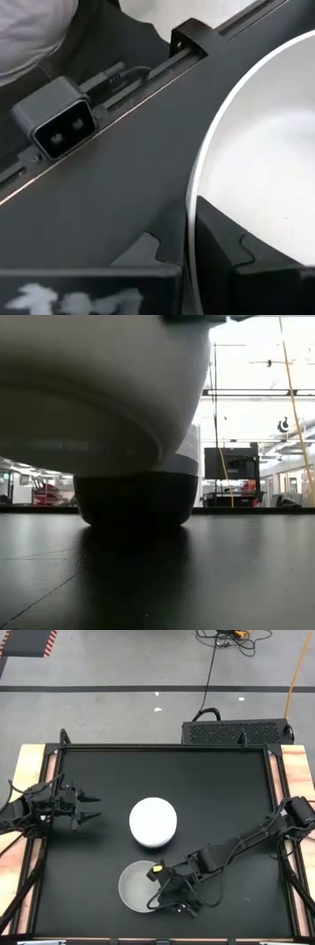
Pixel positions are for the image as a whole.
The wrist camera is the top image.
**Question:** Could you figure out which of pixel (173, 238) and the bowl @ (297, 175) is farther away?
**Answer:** The bowl @ (297, 175).

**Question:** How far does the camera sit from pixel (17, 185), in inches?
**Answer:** About 8.4 in.

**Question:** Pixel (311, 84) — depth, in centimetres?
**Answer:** About 13.4 cm.

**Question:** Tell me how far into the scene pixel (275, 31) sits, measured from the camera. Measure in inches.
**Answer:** About 11.2 in.

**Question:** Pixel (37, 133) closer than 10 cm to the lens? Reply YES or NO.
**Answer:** NO.

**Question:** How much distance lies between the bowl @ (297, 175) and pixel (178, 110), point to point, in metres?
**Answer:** About 0.124 m.

